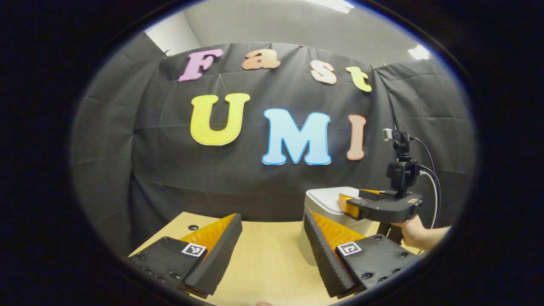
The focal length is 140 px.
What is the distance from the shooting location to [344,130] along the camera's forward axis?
756 mm

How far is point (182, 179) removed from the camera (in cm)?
69.6

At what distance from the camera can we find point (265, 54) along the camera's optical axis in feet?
2.29

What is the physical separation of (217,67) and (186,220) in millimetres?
1119

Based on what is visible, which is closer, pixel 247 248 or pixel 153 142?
pixel 247 248

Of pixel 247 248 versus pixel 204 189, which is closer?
pixel 247 248

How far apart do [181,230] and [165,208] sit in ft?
1.09

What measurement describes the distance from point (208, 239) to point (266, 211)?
71.8cm

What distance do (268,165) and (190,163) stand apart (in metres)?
0.45

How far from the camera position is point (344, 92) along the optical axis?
2.478 feet

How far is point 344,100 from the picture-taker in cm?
75.6

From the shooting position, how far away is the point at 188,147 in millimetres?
690

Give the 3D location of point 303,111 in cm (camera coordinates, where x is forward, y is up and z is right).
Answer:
(74.0, 30.3, 20.3)

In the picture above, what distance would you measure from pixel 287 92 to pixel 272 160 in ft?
1.55

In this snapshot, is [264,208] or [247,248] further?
[264,208]

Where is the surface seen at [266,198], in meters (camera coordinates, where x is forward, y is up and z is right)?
(0.738, -0.267, -0.015)

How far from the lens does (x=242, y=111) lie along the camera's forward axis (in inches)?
27.87

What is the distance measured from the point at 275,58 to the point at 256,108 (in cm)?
48.5

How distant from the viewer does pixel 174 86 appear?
25.74 inches

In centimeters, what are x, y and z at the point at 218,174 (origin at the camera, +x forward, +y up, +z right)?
(71.2, -10.6, -27.8)

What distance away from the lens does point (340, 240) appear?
3.01 inches
